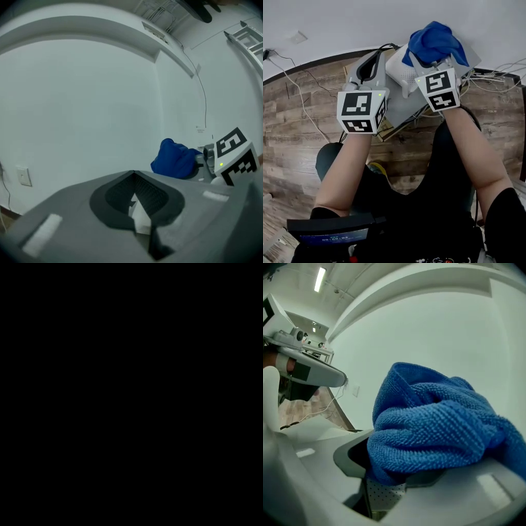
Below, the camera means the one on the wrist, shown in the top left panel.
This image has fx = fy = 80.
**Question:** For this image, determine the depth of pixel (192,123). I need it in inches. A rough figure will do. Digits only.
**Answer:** 24

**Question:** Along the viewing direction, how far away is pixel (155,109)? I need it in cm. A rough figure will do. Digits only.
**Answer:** 55

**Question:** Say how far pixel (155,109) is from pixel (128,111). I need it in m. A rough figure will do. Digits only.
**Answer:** 0.22

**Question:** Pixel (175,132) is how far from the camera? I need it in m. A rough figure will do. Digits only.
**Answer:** 0.49

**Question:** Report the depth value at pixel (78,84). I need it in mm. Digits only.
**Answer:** 333

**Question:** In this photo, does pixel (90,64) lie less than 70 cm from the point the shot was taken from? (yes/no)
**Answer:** yes

